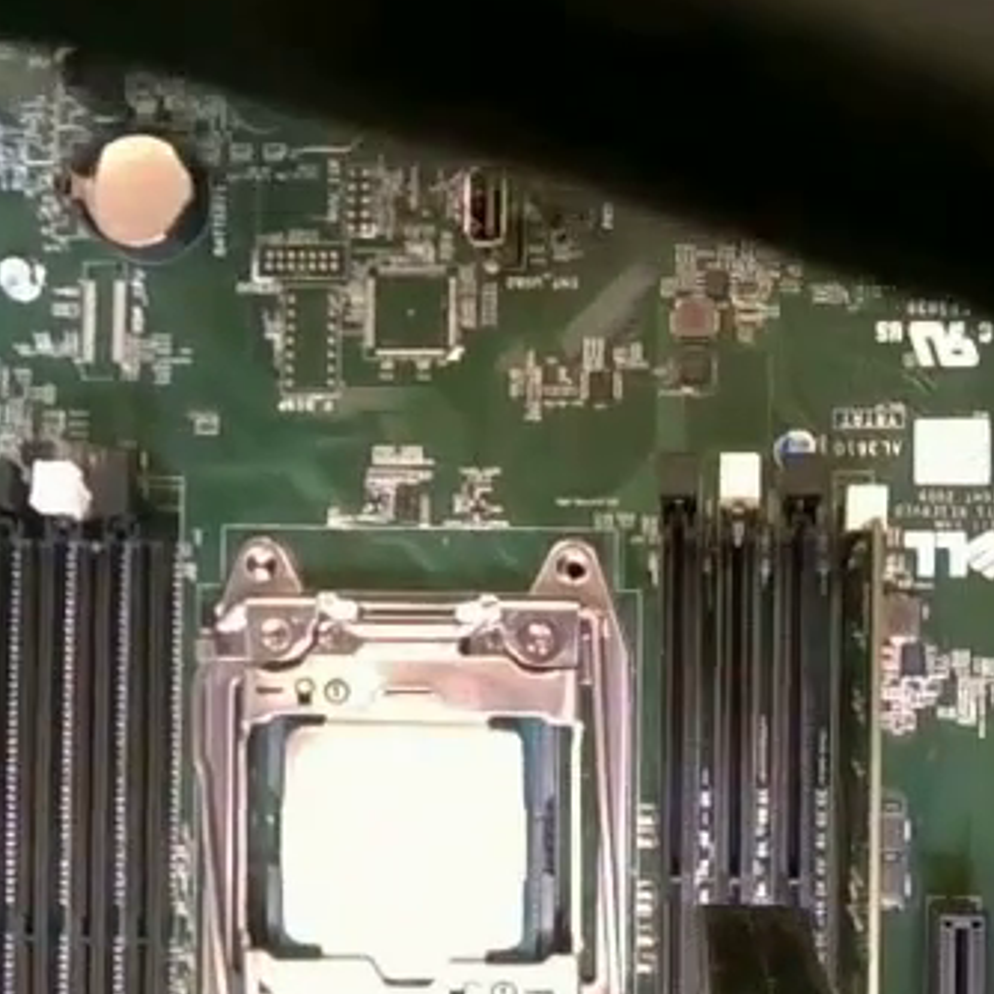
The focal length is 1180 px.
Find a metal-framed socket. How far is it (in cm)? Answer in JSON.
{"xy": [412, 644], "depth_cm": 20.3}
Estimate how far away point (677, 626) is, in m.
0.206
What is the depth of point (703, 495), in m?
0.194
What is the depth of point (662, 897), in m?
0.206
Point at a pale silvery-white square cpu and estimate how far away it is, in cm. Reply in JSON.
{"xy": [400, 855], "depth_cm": 20.2}
